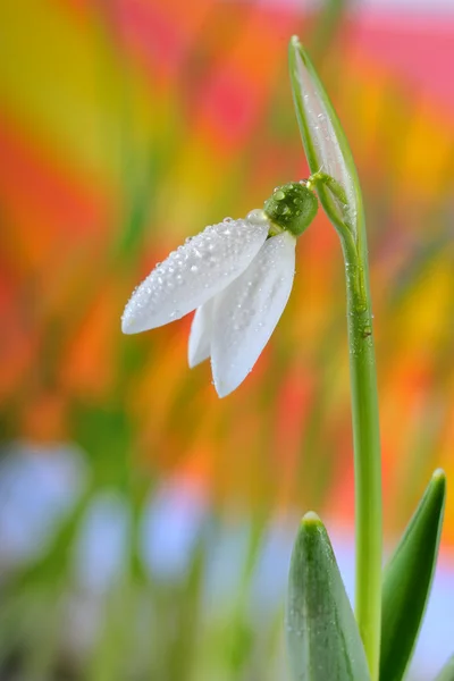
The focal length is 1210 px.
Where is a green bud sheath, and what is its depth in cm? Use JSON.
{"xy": [292, 207], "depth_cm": 14.1}
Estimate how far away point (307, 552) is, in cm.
13.5
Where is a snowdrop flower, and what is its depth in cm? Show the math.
Location: (228, 285)
Endpoints: (190, 364), (308, 190)
Apparent span = sqrt((308 - 190)**2 + (364 - 190)**2) = 210 px
Physical span ~ 2.4 cm
Distance from the camera = focal length * physical span / apparent span = 1210 * 2.4 / 210 = 13.8 cm
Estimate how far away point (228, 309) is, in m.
0.14
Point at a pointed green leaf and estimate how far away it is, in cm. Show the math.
Location: (325, 142)
Endpoints: (293, 38), (354, 237)
Apparent span = sqrt((354 - 293)**2 + (237 - 38)**2) = 208 px
Physical span ~ 2.4 cm
Distance from the camera = focal length * physical span / apparent span = 1210 * 2.4 / 208 = 14.0 cm
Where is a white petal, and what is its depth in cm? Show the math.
Location: (251, 312)
Endpoints: (218, 394), (287, 232)
Apparent span = sqrt((287 - 218)**2 + (394 - 232)**2) = 176 px
Physical span ~ 2.0 cm
Distance from the camera = focal length * physical span / apparent span = 1210 * 2.0 / 176 = 13.8 cm
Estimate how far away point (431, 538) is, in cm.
15.1
